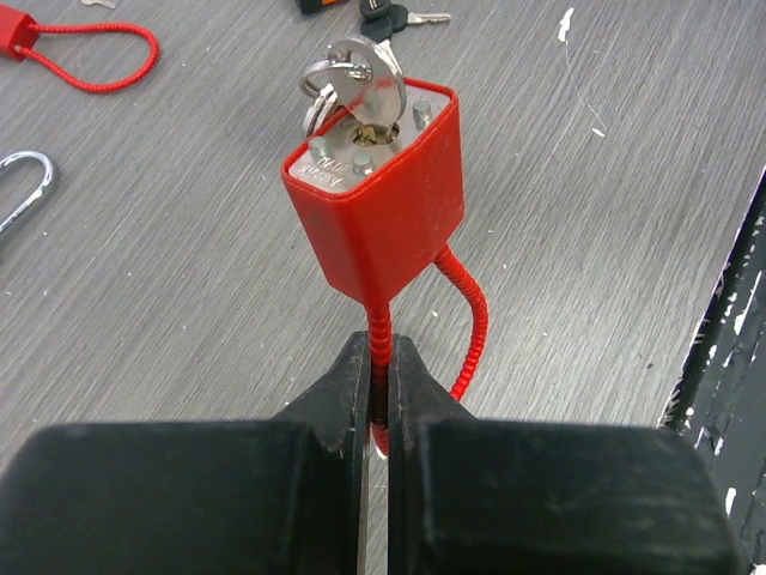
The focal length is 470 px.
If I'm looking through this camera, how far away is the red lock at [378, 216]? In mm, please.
~78 millimetres.
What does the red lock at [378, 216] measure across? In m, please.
~0.032 metres.
